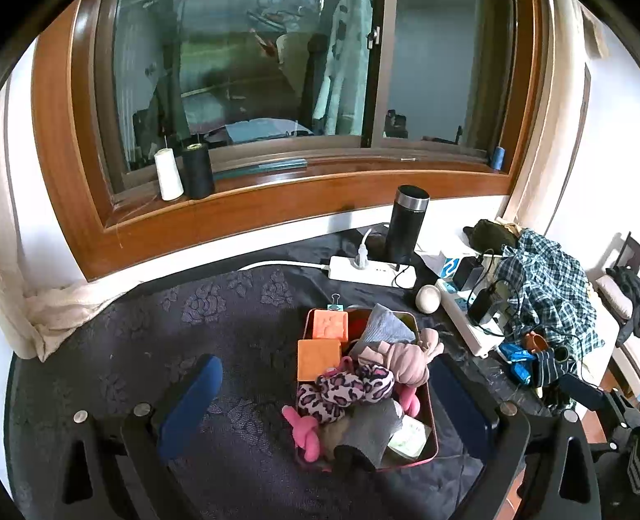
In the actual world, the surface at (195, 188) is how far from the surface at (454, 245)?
They're about 74.8 cm apart.
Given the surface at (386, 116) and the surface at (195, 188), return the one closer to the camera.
Looks like the surface at (195, 188).
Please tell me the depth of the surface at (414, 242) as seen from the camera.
The depth is 51.4 cm.
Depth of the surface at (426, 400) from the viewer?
Estimated at 27.4 cm.
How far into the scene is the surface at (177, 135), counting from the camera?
Its depth is about 51.0 cm.
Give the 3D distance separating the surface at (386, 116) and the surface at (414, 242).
42.3 cm or so.
